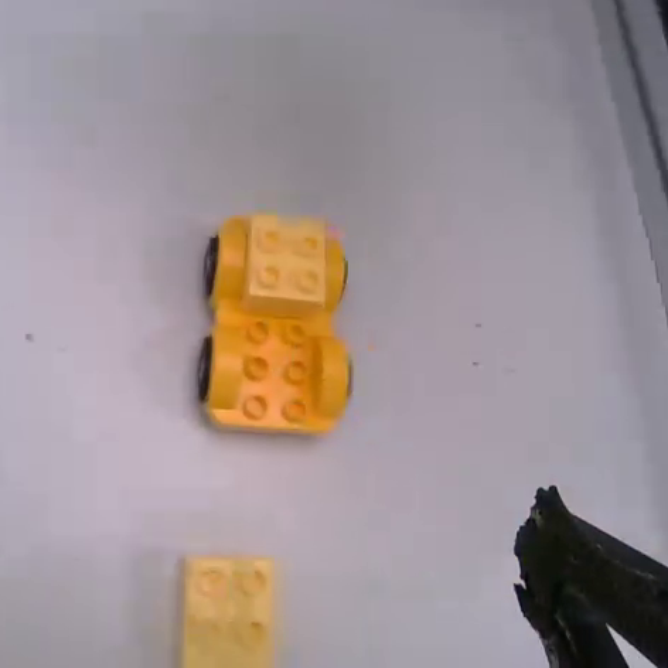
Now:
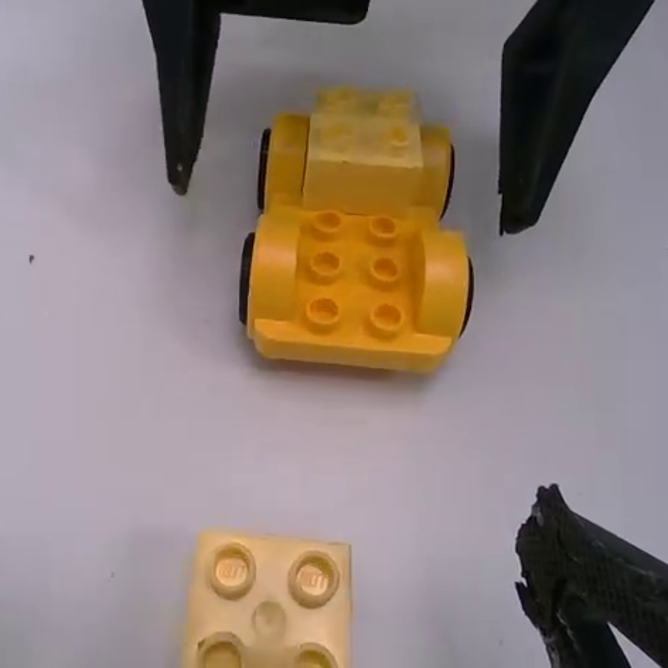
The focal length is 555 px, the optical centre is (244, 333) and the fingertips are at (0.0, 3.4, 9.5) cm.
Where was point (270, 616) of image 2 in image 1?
[234, 605]
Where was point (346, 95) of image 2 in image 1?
[275, 238]
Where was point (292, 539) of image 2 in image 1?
[242, 558]
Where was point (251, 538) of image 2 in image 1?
[220, 561]
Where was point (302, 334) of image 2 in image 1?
[242, 419]
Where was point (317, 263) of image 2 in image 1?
[253, 365]
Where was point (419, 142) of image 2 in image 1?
[323, 275]
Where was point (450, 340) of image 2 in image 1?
[337, 419]
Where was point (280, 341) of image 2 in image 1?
[228, 424]
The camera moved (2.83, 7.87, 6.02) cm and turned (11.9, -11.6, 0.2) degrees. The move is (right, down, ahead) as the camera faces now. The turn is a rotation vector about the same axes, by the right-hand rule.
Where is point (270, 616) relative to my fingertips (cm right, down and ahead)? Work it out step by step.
In image 1: (234, 605)
Lens distortion: small
Corrected for the turn = (234, 605) rotated by (-11.9, 11.6, -0.2) degrees = (356, 774)
Shift in y = 774 − 616 = 158 px
Pixels from centre = 774 − 333 = 441 px
Depth = (focal length × move down − pixels from centre × move ahead) / shift = (555 × 7.87 − 441 × 6.02) / 158 = (4367.85 − 2654.82) / 158 = 1713.03 / 158 = 10.8 cm
Right of the camera = (x − centre x) × depth / focal length = (270 − 244) × 10.8 / 555 = 0.5 cm
Down from the camera = (y − centre y) × depth / focal length = (616 − 333) × 10.8 / 555 = 5.5 cm
From the fingertips = (right, down, depth) − fingertips = (0.5, 5.5, 10.8) − (0.0, 3.4, 9.5) = (0.5, 2.1, 1.3) cm
Between the fingers? no
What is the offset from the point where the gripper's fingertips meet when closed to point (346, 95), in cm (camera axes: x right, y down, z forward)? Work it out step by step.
In image 1: (275, 238)
Lens distortion: small
Corrected for the turn = (275, 238) rotated by (-11.9, 11.6, -0.2) degrees = (390, 353)
Shift in y = 353 − 95 = 258 px
Pixels from centre = 353 − 333 = 20 px
Depth = (focal length × move down − pixels from centre × move ahead) / shift = (555 × 7.87 − 20 × 6.02) / 258 = (4367.85 − 120.4) / 258 = 4247.45 / 258 = 16.5 cm
Right of the camera = (x − centre x) × depth / focal length = (346 − 244) × 16.5 / 555 = 3.0 cm
Down from the camera = (y − centre y) × depth / focal length = (95 − 333) × 16.5 / 555 = -7.1 cm
From the fingertips = (right, down, depth) − fingertips = (3.0, -7.1, 16.5) − (0.0, 3.4, 9.5) = (3.0, -10.5, 7.0) cm
Between the fingers? no
